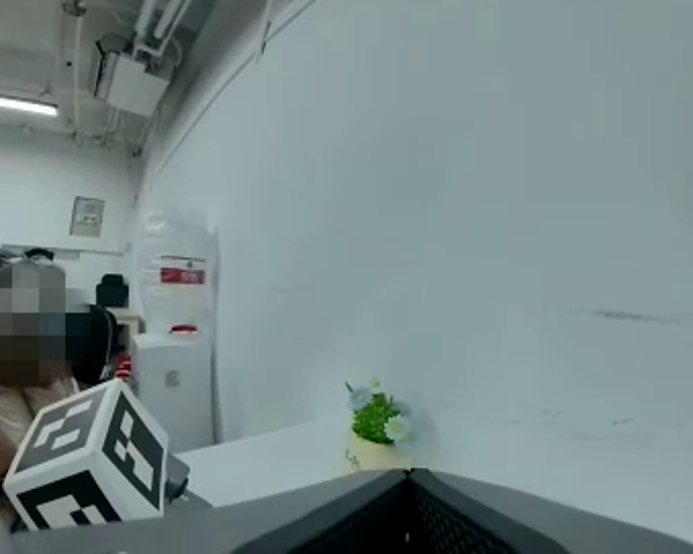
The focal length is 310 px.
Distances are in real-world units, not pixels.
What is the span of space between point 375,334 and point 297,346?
0.877ft

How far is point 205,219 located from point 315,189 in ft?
2.51

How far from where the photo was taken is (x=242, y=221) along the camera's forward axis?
3.626ft

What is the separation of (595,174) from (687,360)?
26.4 cm

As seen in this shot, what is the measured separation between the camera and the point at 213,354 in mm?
1201

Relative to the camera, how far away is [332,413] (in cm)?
64.7

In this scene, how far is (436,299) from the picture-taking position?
0.48 meters

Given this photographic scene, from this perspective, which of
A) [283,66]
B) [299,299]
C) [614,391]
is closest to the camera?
[614,391]

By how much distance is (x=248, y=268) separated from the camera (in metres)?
1.02

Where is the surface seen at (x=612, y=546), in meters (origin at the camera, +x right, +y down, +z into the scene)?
(0.058, 0.061, 0.037)

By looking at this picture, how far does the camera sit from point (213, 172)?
1472 millimetres

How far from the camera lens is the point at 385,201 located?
595mm

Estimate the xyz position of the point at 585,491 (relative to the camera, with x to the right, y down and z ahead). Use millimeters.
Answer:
(301, 277, 262)

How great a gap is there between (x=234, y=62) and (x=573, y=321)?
2.05 meters

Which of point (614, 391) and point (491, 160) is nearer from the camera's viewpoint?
point (614, 391)

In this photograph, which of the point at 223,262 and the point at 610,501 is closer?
the point at 610,501

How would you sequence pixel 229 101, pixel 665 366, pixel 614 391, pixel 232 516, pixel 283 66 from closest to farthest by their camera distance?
pixel 232 516 → pixel 665 366 → pixel 614 391 → pixel 283 66 → pixel 229 101

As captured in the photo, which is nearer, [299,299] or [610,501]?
[610,501]

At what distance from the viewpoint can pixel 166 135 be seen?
2.95 m

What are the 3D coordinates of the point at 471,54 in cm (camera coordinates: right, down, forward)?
(20.9, -42.4, 48.8)

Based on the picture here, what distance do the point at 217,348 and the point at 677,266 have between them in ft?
4.37

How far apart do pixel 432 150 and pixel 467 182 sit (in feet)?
0.35

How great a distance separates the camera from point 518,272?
386 mm
